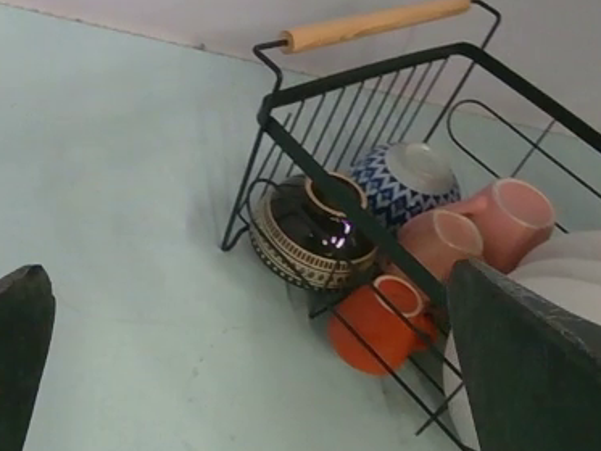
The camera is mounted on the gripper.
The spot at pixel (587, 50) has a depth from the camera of ninety centimetres.
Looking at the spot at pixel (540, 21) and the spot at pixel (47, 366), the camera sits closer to the spot at pixel (47, 366).
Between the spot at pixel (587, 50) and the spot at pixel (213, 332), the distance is sixty-five centimetres.
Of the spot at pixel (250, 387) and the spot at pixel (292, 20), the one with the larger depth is the spot at pixel (292, 20).
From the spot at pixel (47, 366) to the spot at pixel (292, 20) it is fifty-one centimetres.
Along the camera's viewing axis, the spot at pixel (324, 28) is fifty-one centimetres out.
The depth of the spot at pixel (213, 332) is fifty-four centimetres.
